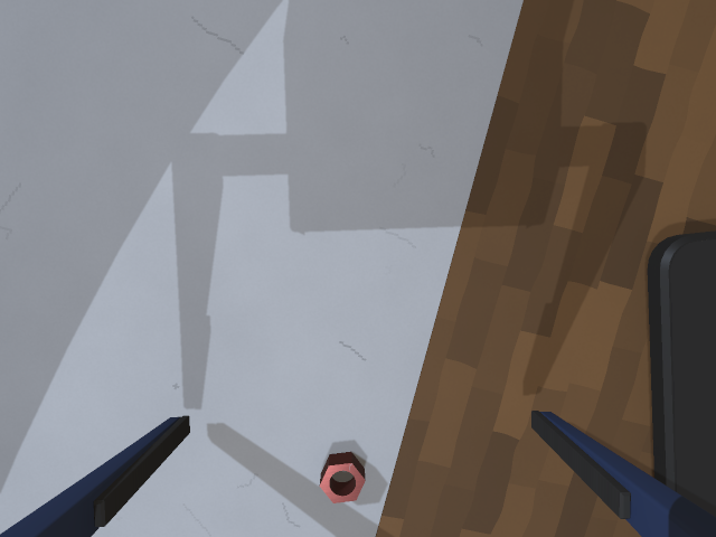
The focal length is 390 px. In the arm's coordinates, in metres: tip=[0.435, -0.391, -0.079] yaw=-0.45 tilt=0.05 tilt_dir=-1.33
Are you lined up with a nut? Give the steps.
Nut: at (342, 488)
Where the gripper would land: (359, 408)
Offset right in the image: about -0.006 m
Offset up in the image: about -0.026 m
Image right, in the arm's axes = (cos(yaw), sin(yaw)) = (cos(-0.45), sin(-0.45)) = (0.900, -0.435)
Image up, in the arm's axes = (-sin(yaw), cos(yaw)) = (0.435, 0.900)
Move = offset right * image right + offset up * image up = -0.006 * (0.900, -0.435) + (-0.026) * (0.435, 0.900) = (-0.017, -0.021) m
Goal = tip + move = (0.435, -0.391) + (-0.017, -0.021) = (0.418, -0.412) m
Distance to move = sqrt((-0.017)^2 + (-0.021)^2) = 0.027 m
Lined up (within 0.02 m)? 0.027 >= 0.02, so no
